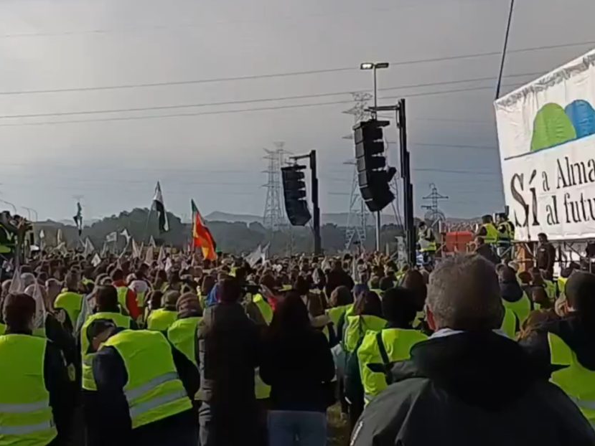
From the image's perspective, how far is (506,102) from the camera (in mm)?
19660

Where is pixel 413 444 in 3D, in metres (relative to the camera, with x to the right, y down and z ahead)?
(0.34, 0.64, 2.66)

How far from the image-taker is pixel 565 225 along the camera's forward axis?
16893 millimetres

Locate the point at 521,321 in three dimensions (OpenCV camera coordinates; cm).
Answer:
(214, 94, 875)

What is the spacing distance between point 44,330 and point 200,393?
1764mm

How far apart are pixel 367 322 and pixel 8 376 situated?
331 cm

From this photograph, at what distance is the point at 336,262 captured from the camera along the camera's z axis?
16.7 metres

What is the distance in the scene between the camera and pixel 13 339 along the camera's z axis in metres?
6.01

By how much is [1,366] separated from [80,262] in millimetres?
13083

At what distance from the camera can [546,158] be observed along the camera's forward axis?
57.4ft

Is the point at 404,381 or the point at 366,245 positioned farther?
the point at 366,245

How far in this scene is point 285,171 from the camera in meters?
32.1

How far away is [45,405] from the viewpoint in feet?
20.0

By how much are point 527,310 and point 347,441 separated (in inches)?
95.4

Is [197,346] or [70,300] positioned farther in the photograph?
[70,300]

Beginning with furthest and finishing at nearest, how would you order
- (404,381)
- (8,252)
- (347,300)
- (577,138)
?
1. (8,252)
2. (577,138)
3. (347,300)
4. (404,381)

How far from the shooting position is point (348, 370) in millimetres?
8374

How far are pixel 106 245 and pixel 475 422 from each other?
32256 mm

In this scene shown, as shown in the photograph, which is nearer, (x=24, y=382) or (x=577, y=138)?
(x=24, y=382)

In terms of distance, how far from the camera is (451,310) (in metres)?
2.87

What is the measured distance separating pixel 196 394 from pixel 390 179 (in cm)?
1343

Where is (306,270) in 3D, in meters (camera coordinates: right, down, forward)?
(0.18, 0.92, 17.59)

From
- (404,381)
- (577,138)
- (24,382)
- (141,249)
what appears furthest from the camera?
(141,249)
